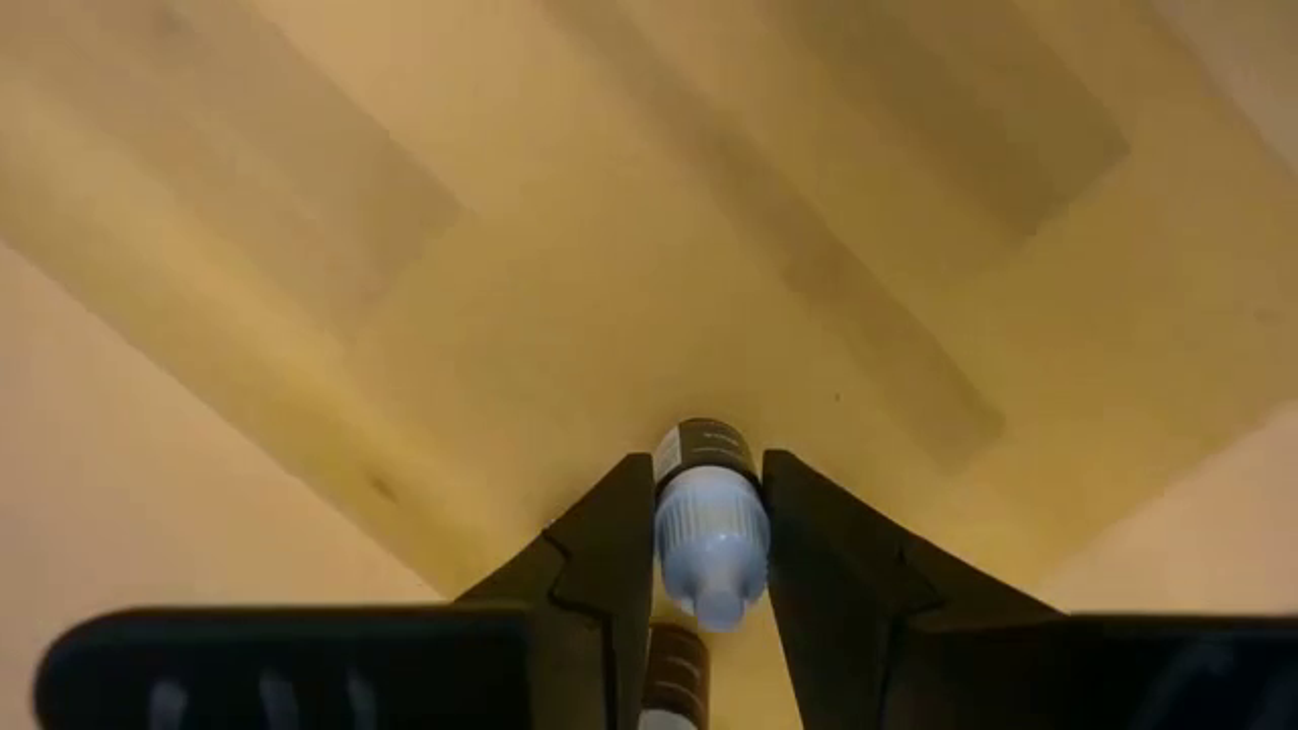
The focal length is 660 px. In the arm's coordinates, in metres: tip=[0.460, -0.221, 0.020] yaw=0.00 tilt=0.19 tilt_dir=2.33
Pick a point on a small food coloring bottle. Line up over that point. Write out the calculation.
Small food coloring bottle: pixel (708, 505)
Where the gripper would land: (715, 486)
Offset right in the picture ≈ 0.000 m
Offset up in the picture ≈ 0.004 m
Picture right, in the arm's axes = (cos(yaw), sin(yaw)) = (cos(0.00), sin(0.00)) = (1.000, 0.000)
Picture up, in the arm's axes = (-sin(yaw), cos(yaw)) = (0.000, 1.000)
Move = offset right × picture right + offset up × picture up = 0.000 × (1.000, 0.000) + 0.004 × (0.000, 1.000) = (0.000, 0.004) m
Goal = tip + move = (0.460, -0.221) + (0.000, 0.004) = (0.460, -0.217) m
Length of the move = √(0.000² + 0.004²) = 0.004 m
Lined up before the move (within 0.02 m)? 0.004 < 0.02, so yes
